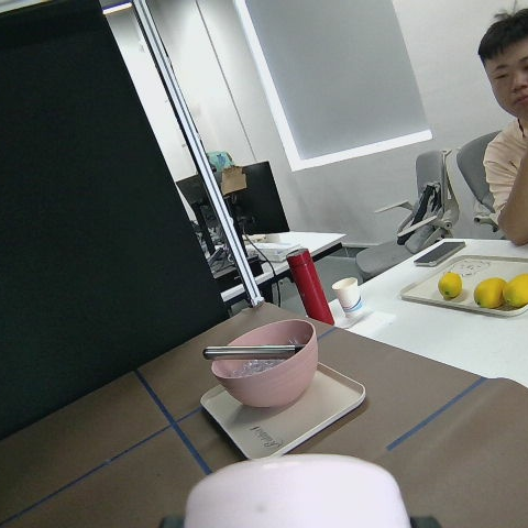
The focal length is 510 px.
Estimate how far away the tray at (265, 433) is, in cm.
88.7
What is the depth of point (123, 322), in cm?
135.0
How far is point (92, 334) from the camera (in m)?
1.319
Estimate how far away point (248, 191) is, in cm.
225.2
